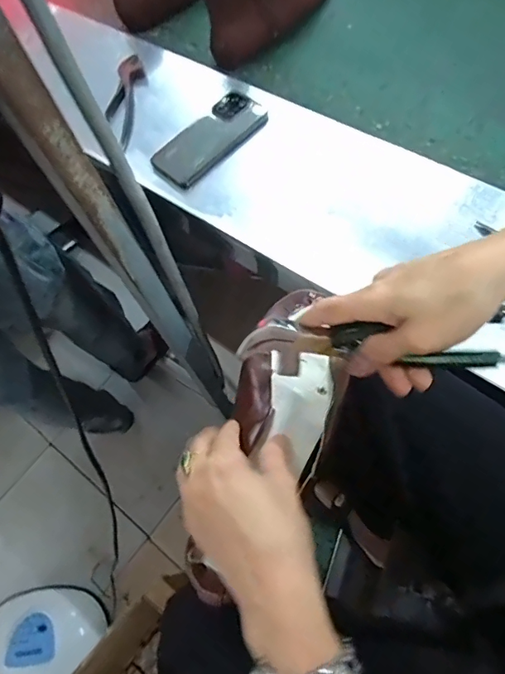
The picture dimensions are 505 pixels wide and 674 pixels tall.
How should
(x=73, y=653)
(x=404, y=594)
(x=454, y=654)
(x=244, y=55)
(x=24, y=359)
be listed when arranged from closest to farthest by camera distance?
(x=454, y=654), (x=404, y=594), (x=244, y=55), (x=24, y=359), (x=73, y=653)

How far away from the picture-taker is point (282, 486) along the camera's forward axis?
0.298m

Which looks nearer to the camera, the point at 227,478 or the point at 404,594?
the point at 227,478

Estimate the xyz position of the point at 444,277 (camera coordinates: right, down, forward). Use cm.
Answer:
(11.3, -3.5, 27.9)

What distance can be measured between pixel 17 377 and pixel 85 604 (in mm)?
632

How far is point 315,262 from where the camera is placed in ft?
1.914

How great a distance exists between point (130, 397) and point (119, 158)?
3.356 ft

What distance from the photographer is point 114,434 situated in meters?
1.301

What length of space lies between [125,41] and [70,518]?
1.245m

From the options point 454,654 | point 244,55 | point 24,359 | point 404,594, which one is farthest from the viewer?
point 24,359

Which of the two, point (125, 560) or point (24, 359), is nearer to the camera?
point (24, 359)

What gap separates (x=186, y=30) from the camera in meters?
0.853

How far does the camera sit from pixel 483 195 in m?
0.571

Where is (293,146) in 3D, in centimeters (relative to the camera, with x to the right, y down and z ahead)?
(5.8, -27.1, 67.6)

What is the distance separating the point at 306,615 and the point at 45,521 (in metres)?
1.367

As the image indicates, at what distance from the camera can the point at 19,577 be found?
1.293 metres

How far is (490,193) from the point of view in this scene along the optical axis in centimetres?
56.9

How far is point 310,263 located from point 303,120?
0.805 ft

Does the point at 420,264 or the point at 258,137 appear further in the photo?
the point at 258,137

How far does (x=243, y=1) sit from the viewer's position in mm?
700

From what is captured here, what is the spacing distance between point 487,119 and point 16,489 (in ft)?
4.802

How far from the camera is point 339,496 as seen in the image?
79.8 cm

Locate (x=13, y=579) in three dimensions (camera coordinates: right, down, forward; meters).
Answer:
(-0.647, 0.656, 1.287)
